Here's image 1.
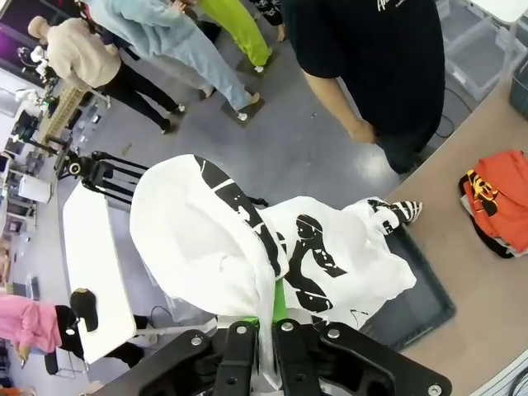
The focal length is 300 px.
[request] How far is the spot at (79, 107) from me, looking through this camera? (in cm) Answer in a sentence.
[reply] I'd estimate 390 cm.
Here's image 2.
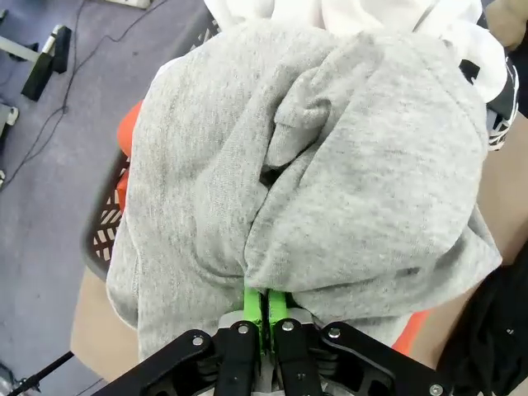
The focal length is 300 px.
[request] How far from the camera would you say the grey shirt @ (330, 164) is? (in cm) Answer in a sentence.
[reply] It's about 10 cm away.
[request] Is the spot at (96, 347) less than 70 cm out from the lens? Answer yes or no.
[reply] yes
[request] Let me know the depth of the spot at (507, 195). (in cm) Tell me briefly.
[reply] Maybe 28 cm.
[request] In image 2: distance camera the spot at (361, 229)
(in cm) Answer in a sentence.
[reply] It's about 9 cm away.
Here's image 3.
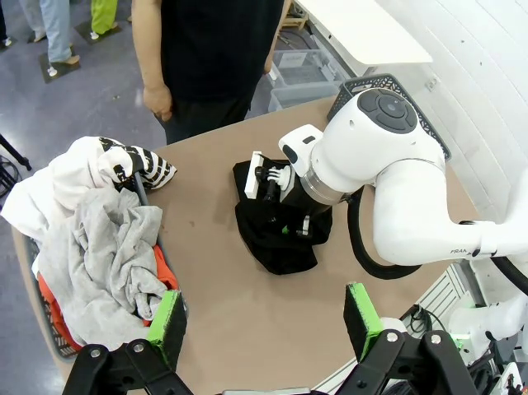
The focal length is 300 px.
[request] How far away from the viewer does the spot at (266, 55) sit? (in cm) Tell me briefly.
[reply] 78 cm, roughly.
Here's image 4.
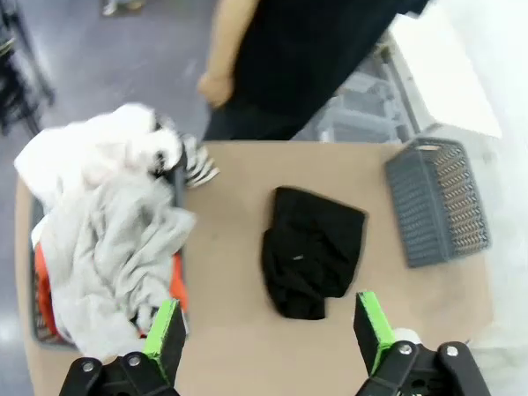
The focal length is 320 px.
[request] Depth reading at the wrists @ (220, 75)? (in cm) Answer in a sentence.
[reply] I'd estimate 70 cm.
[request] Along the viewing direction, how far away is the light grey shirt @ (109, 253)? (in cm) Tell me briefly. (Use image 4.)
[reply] Maybe 34 cm.
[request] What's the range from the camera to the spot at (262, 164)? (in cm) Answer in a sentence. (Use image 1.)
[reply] I'd estimate 213 cm.
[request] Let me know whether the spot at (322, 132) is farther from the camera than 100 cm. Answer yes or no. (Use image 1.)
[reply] yes
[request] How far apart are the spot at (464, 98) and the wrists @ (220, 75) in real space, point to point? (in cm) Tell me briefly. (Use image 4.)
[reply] Close to 102 cm.
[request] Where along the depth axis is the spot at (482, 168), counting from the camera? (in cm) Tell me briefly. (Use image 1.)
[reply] Looks like 59 cm.
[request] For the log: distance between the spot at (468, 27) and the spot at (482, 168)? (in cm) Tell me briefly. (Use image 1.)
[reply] Somewhere around 173 cm.
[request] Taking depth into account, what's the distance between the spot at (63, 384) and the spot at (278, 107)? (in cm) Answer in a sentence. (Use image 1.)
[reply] I get 440 cm.
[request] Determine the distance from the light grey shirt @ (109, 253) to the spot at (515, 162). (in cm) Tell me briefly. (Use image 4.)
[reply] About 205 cm apart.
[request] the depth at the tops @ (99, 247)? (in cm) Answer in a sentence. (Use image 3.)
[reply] It's roughly 34 cm from the lens.
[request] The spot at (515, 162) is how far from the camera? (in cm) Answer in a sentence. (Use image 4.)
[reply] The depth is 148 cm.
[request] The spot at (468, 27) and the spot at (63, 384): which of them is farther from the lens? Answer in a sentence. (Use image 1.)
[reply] The spot at (63, 384) is deeper.
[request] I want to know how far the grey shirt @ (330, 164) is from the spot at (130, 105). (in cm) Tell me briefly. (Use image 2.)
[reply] Around 136 cm.
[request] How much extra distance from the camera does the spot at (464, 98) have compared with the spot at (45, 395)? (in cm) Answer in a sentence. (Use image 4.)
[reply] The gap is 73 cm.
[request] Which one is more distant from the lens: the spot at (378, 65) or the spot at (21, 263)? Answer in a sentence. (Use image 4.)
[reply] The more distant is the spot at (378, 65).
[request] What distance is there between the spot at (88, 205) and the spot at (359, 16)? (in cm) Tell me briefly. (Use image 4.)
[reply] About 58 cm, straight-line.
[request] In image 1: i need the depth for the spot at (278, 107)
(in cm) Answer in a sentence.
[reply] Its depth is about 219 cm.
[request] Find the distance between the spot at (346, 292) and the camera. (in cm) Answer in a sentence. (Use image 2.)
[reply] It's roughly 11 cm from the lens.
